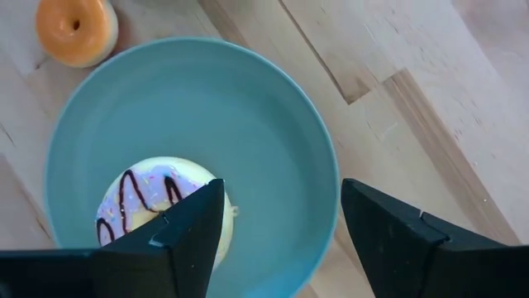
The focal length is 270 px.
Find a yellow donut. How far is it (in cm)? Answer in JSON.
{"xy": [76, 24], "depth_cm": 17.0}
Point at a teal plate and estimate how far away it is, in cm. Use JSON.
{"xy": [188, 98], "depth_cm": 18.0}
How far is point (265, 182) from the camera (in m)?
0.18
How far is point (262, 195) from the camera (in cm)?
18.1
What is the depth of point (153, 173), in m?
0.16
